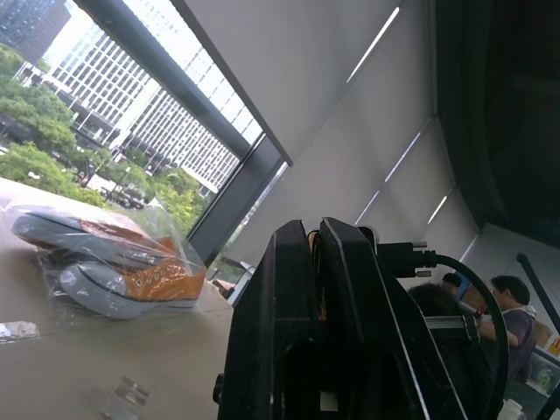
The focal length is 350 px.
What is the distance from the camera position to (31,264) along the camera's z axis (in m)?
0.388

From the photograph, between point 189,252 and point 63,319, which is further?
point 189,252

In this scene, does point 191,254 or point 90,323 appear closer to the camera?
point 90,323

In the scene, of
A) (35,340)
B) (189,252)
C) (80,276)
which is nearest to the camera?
(35,340)

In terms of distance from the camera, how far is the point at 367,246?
2.89 inches

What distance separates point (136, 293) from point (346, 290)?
16.66 inches

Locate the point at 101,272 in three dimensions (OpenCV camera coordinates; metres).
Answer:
(-0.219, 0.074, 0.416)

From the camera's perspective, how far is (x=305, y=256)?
7.1 centimetres

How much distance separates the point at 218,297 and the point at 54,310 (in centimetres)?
46.4

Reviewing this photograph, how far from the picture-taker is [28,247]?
16.42 inches

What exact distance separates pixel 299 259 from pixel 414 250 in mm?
130

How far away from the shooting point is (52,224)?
1.409ft

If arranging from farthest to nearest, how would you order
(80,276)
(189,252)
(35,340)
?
(189,252) → (80,276) → (35,340)

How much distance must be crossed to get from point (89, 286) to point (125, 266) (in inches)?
1.97

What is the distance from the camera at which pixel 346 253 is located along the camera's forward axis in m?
0.071

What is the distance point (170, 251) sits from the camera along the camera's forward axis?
56.3 centimetres

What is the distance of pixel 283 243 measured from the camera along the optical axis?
2.99 inches

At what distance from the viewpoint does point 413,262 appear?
6.91 inches

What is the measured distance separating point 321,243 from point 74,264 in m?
0.436

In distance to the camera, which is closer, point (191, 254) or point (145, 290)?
point (145, 290)

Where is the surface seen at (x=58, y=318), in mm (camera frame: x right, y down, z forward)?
(-223, 107, 341)

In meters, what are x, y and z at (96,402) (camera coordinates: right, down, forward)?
(-0.150, 0.156, 0.277)

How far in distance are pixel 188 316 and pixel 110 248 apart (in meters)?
0.209
